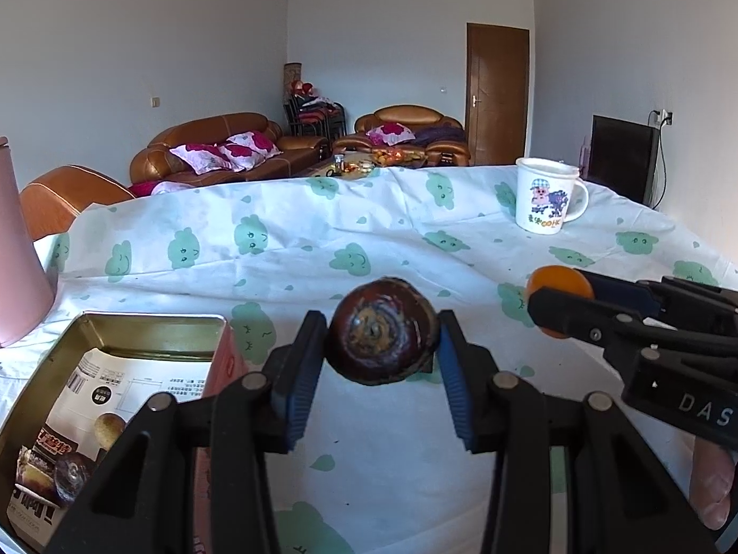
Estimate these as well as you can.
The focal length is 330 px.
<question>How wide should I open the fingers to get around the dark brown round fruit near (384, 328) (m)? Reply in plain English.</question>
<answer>To fit around the dark brown round fruit near (384, 328), the fingers should spread 0.04 meters.</answer>
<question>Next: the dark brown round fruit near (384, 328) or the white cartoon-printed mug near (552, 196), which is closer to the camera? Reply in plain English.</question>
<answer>Of the dark brown round fruit near (384, 328) and the white cartoon-printed mug near (552, 196), the one in front from the camera's view is the dark brown round fruit.</answer>
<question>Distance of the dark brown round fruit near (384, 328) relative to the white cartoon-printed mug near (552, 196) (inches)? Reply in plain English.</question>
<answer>Taking depth into account, the white cartoon-printed mug near (552, 196) and the dark brown round fruit near (384, 328) are 15 inches apart.</answer>
